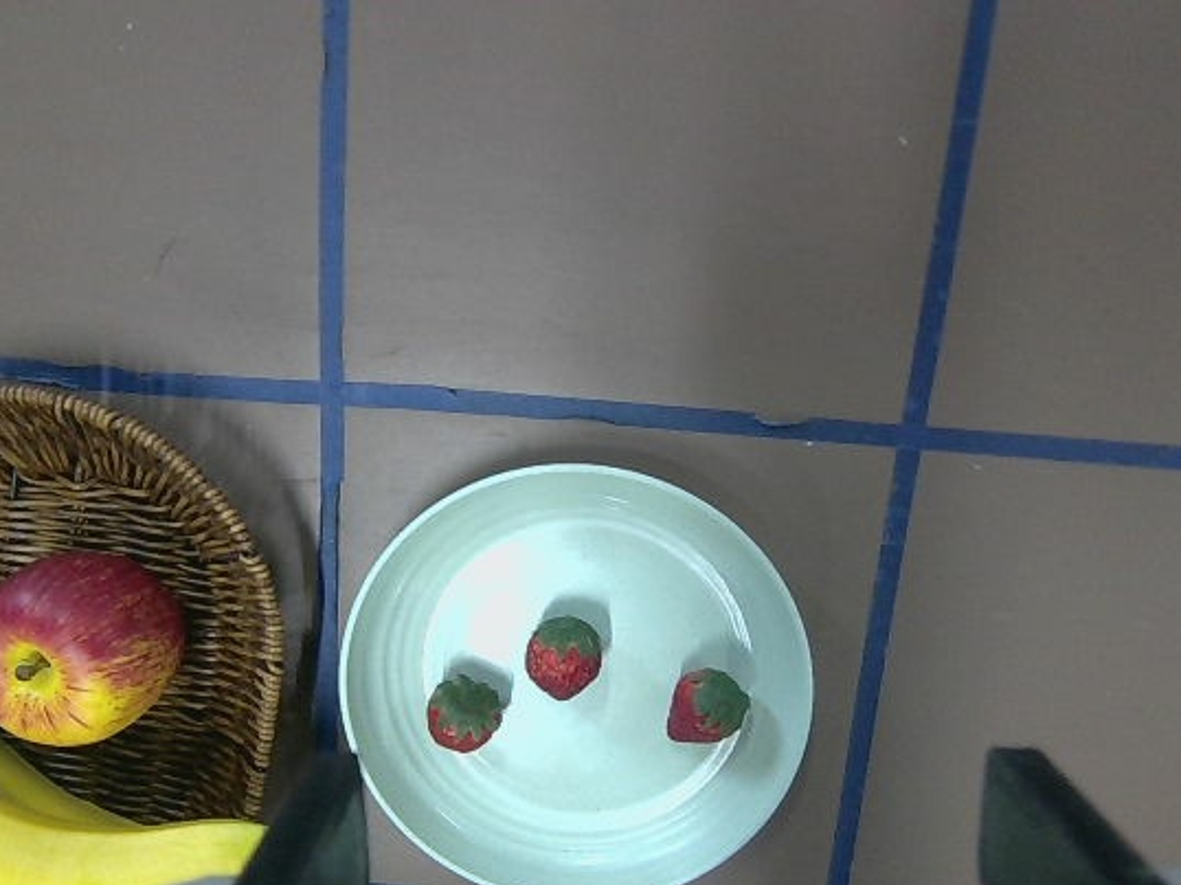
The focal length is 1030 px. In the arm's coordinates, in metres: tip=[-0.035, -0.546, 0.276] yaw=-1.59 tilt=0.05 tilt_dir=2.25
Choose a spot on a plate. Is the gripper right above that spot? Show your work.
Plate: pixel (582, 807)
Going straight down, the gripper lands at: (663, 462)
Error right in the picture ≈ -0.037 m
Error up in the picture ≈ -0.155 m
Picture right, in the arm's axes = (cos(yaw), sin(yaw)) = (cos(-1.59), sin(-1.59)) = (-0.019, -1.000)
Picture up, in the arm's axes = (-sin(yaw), cos(yaw)) = (1.000, -0.019)
Move = error right · picture right + error up · picture up = -0.037 · (-0.019, -1.000) + (-0.155) · (1.000, -0.019) = (-0.154, 0.040) m
Target = tip + move = (-0.035, -0.546) + (-0.154, 0.040) = (-0.189, -0.506) m
Length of the move = √((-0.154)² + 0.040²) = 0.159 m
Lined up (within 0.02 m)? 0.159 ≥ 0.02, so no
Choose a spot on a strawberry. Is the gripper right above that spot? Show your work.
Strawberry: pixel (563, 648)
Going straight down, the gripper lands at: (663, 462)
Error right in the picture ≈ -0.042 m
Error up in the picture ≈ -0.070 m
Picture right, in the arm's axes = (cos(yaw), sin(yaw)) = (cos(-1.59), sin(-1.59)) = (-0.019, -1.000)
Picture up, in the arm's axes = (-sin(yaw), cos(yaw)) = (1.000, -0.019)
Move = error right · picture right + error up · picture up = -0.042 · (-0.019, -1.000) + (-0.070) · (1.000, -0.019) = (-0.069, 0.043) m
Target = tip + move = (-0.035, -0.546) + (-0.069, 0.043) = (-0.104, -0.503) m
Length of the move = √((-0.069)² + 0.043²) = 0.081 m
Lined up (within 0.02 m)? 0.081 ≥ 0.02, so no
